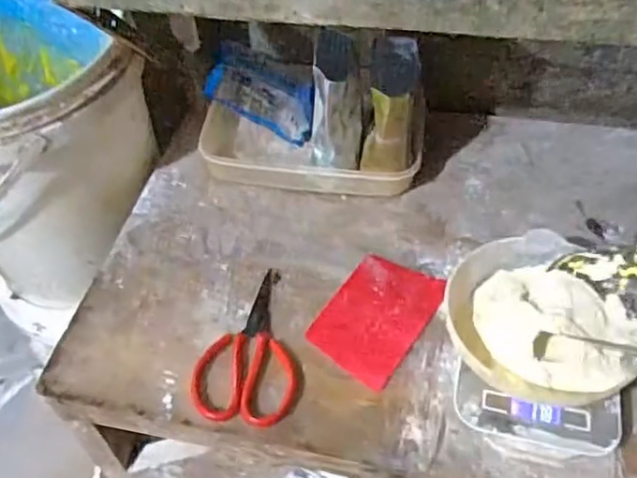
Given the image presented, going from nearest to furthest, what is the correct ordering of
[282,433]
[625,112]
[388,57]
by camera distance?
[282,433] < [388,57] < [625,112]

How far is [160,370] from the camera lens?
635mm

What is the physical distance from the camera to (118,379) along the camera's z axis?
63.2 cm

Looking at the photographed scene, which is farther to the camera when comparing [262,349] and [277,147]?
[277,147]

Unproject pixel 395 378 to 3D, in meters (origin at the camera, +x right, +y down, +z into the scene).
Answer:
(0.075, 0.135, 0.624)

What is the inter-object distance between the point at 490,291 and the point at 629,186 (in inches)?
10.72

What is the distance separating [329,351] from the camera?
645mm

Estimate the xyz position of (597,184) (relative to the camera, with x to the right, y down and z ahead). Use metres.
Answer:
(0.334, -0.066, 0.778)

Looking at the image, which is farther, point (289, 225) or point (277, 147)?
point (277, 147)

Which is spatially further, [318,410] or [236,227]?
[236,227]

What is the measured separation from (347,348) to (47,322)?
1.673 ft

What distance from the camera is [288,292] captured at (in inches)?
27.44

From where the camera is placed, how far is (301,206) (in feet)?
2.546

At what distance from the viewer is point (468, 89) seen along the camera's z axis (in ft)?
2.764

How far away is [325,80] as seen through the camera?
670 millimetres

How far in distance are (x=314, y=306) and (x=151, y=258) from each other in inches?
7.82

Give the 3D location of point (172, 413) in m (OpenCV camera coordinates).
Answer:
(-0.140, 0.167, 0.610)

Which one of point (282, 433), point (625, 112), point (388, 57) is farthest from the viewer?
point (625, 112)

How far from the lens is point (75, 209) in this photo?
75.9cm

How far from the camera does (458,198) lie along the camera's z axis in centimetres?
77.8

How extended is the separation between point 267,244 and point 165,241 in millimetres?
120

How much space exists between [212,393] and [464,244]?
0.329 metres

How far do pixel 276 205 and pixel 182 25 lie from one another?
254 millimetres
